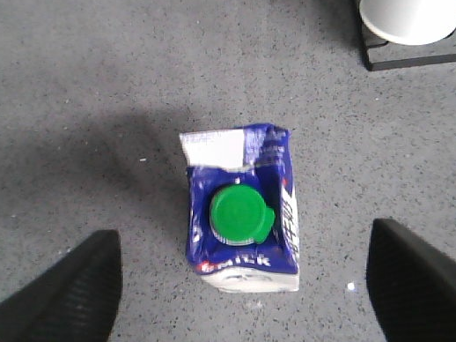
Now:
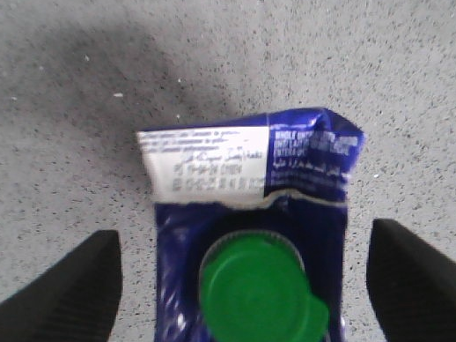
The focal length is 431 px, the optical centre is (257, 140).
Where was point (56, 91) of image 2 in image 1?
[97, 158]
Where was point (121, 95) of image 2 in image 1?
[145, 160]
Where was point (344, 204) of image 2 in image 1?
[281, 163]
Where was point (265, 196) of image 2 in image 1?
[243, 166]
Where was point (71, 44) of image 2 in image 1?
[109, 126]
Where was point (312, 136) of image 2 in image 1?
[265, 135]
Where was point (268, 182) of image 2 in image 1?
[244, 160]
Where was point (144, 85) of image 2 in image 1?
[162, 152]
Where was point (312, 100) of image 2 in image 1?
hidden
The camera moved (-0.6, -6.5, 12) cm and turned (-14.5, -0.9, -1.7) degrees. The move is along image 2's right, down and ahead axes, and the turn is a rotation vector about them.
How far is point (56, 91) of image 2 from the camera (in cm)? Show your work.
Match in image 1: (97, 158)
Lens distortion: small
Corrected for the turn = (97, 158) rotated by (14.5, 0.9, 1.7) degrees = (102, 43)
Disparity in y = 43 - 91 = -48 px
Pixels from centre = 43 - 140 = -97 px
Depth = (focal length · move down - pixels from centre · move ahead) / disparity = (431 · (-6.5) - (-97) · 12) / (-48) = (-2801.5 - (-1164)) / (-48) = -1637.5 / (-48) = 34.1 cm
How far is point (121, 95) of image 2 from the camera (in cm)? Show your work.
Match in image 1: (145, 160)
Lens distortion: small
Corrected for the turn = (145, 160) rotated by (14.5, 0.9, 1.7) degrees = (151, 46)
Disparity in y = 46 - 95 = -49 px
Pixels from centre = 46 - 140 = -94 px
Depth = (focal length · move down - pixels from centre · move ahead) / disparity = (431 · (-6.5) - (-94) · 12) / (-49) = (-2801.5 - (-1128)) / (-49) = -1673.5 / (-49) = 34.2 cm
